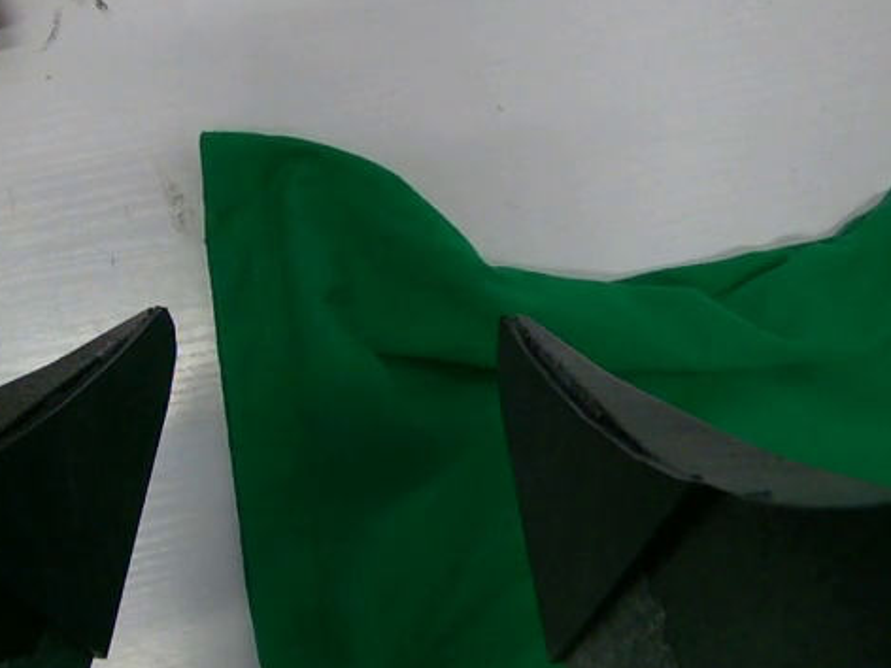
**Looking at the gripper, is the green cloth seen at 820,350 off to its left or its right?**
Right

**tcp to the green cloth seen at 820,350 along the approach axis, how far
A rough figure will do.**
~5 cm

